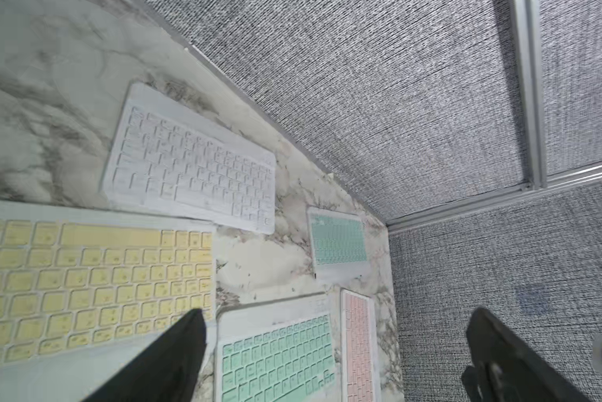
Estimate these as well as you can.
Prompt: Estimate how far the pale yellow keypad at pixel (46, 289) sits to the left or right of the gripper tips. No need to be exact.
Response: 24 cm to the left.

Prompt: What's the along-axis gap between the gripper tips and the pale yellow keypad at pixel (46, 289)? No need to be exact.
Response: 10 cm.

